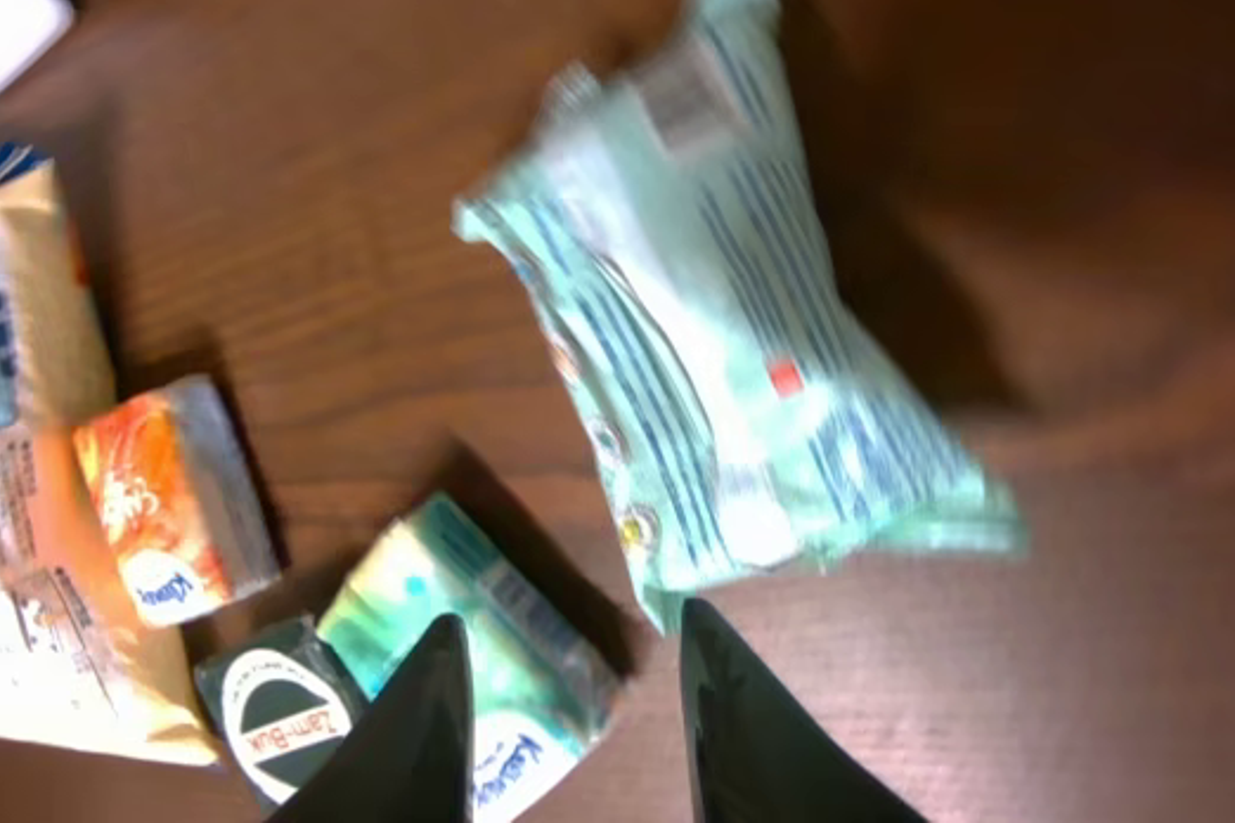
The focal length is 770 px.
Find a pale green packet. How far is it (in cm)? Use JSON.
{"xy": [781, 457], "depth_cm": 13.8}
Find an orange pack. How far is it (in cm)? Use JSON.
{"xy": [162, 455], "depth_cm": 23.5}
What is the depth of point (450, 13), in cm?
19.6
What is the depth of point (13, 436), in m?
0.235
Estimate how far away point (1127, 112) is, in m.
0.138
